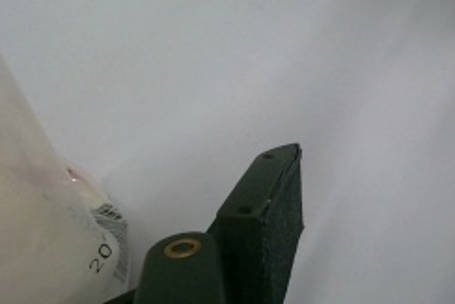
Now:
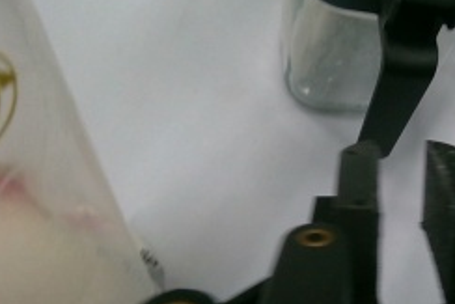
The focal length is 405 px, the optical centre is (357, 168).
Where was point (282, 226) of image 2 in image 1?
hidden
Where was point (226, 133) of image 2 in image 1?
[196, 86]
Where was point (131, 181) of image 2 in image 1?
[95, 136]
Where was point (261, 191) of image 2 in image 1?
[233, 145]
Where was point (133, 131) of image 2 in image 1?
[97, 85]
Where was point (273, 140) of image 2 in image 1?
[245, 94]
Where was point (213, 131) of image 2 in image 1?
[182, 84]
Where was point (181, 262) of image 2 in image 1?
[148, 217]
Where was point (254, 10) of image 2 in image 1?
out of view
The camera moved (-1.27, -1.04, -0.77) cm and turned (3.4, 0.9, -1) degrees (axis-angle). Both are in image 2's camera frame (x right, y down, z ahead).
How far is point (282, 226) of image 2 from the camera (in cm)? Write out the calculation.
Match in image 1: hidden, so can't triangulate
Depth ≈ 17.0 cm
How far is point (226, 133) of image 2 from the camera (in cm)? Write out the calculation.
Match in image 1: (196, 86)
Lens distortion: small
Without the rotation = (196, 86) rotated by (-3.4, -0.9, 1) degrees = (192, 107)
Shift in x = 192 - 226 = -34 px
Pixels from centre = 192 - 357 = -165 px
Depth = (focal length · move right - pixels from centre · move ahead) / shift = (405 · (-1.27) - (-165) · (-0.77)) / (-34) = (-514.35 - 127.05) / (-34) = -641.4 / (-34) = 18.9 cm
